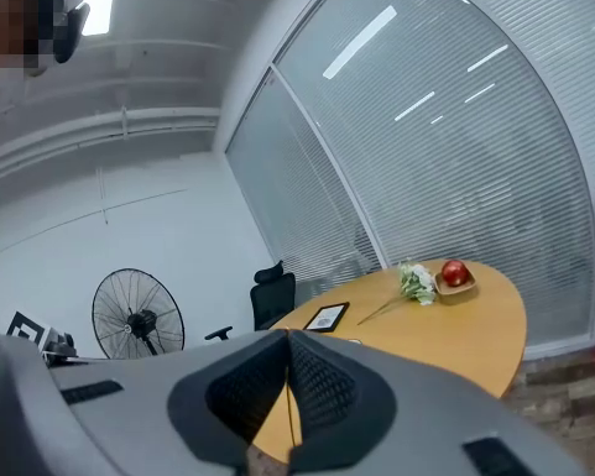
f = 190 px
Q1. From this vantage point, how far off is the surface at (337,312)? A rough figure will do. Reply in plain English.
A1. Relative to the camera, the surface at (337,312) sits at a depth of 0.7 meters.

Q2. Work out how far the surface at (434,161) is from the surface at (217,131). A rough figure will do. Reply in plain English.
A2. Measured point to point, the surface at (434,161) and the surface at (217,131) are 2.1 meters apart.

Q3. Could you estimate how far the surface at (335,74) is from the camera? A rough figure will do. Reply in plain English.
A3. From the lens, the surface at (335,74) is about 0.8 meters away.

Q4. From this vantage point, how far off is the surface at (187,338)? A rough figure will do. Reply in plain English.
A4. The surface at (187,338) is at a depth of 1.3 meters.

